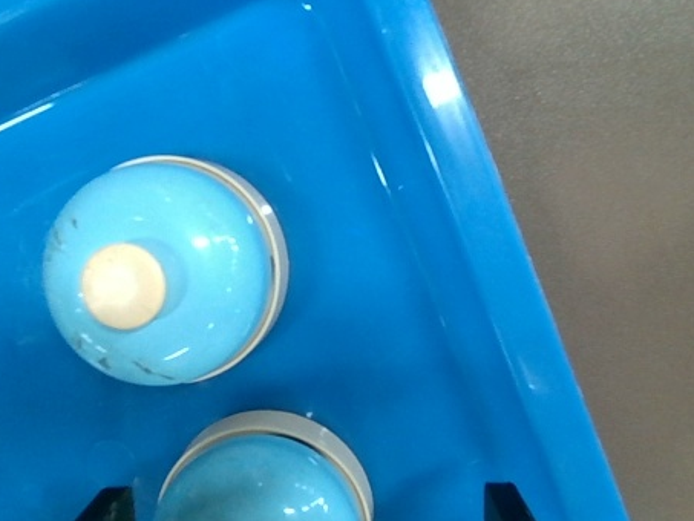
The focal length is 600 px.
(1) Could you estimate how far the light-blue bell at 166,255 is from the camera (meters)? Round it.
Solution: 0.14
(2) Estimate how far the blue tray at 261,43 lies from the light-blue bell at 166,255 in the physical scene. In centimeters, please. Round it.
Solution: 7
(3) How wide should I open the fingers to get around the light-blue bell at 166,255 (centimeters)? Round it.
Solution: 6
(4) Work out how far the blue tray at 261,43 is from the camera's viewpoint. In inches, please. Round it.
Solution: 7
